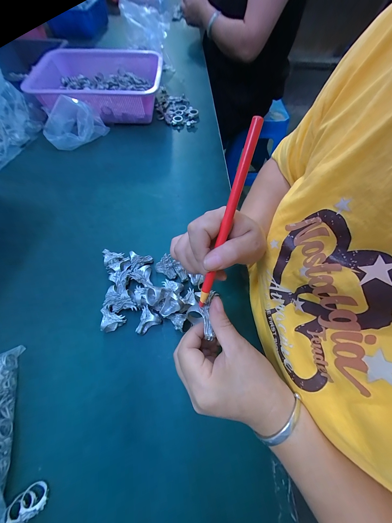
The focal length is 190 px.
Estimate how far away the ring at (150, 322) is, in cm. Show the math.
Edge pixels: (154, 312), (137, 333)
Actual size across the line of sight ≈ 3.9 cm
Size in the image = sqrt((154 - 137)^2 + (333 - 312)^2) = 27 px
Distance from the camera = focal length * actual size / size in the image = 190 * 3.9 / 27 = 27.4 cm
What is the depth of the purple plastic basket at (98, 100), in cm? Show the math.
Edge pixels: (21, 83), (158, 89)
Actual size across the line of sight ≈ 34.2 cm
Size in the image = sqrt((158 - 21)^2 + (89 - 83)^2) = 137 px
Distance from the camera = focal length * actual size / size in the image = 190 * 34.2 / 137 = 47.4 cm
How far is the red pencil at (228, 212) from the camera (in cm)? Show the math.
Edge pixels: (259, 116), (200, 306)
Actual size across the line of sight ≈ 17.9 cm
Size in the image = sqrt((259 - 200)^2 + (306 - 116)^2) = 199 px
Distance from the camera = focal length * actual size / size in the image = 190 * 17.9 / 199 = 17.1 cm
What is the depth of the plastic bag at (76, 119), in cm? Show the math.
Edge pixels: (59, 96), (100, 136)
Actual size across the line of sight ≈ 13.1 cm
Size in the image = sqrt((100 - 59)^2 + (136 - 96)^2) = 57 px
Distance from the camera = focal length * actual size / size in the image = 190 * 13.1 / 57 = 43.7 cm
